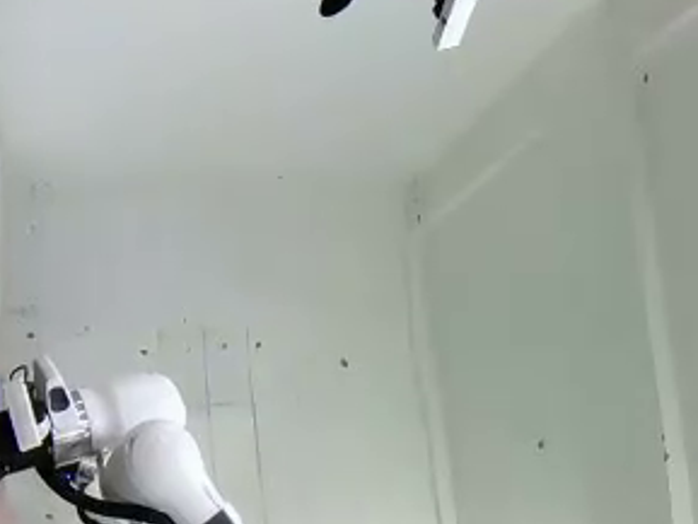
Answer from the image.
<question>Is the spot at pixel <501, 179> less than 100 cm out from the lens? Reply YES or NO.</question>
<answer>NO</answer>
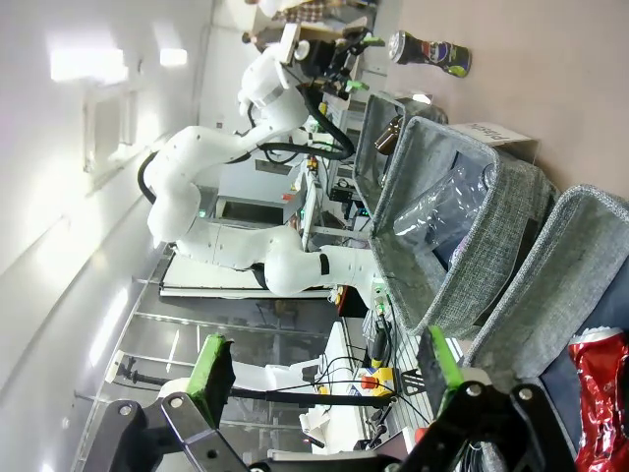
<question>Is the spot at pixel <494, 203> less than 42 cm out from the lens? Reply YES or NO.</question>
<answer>YES</answer>
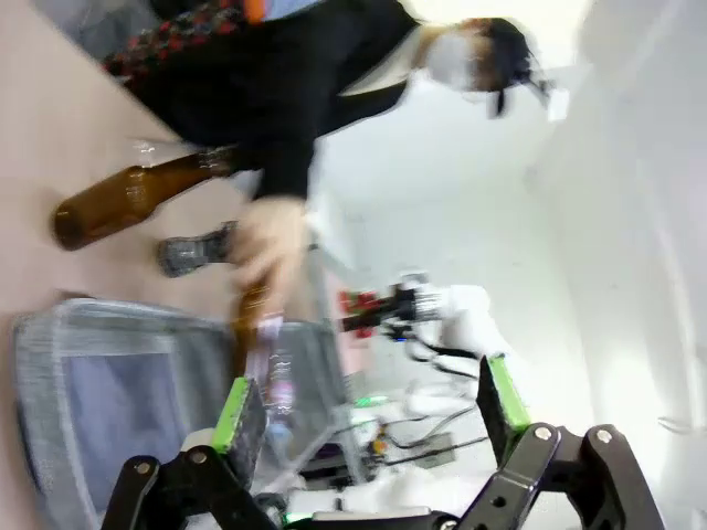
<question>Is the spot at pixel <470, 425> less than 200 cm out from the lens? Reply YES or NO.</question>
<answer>NO</answer>
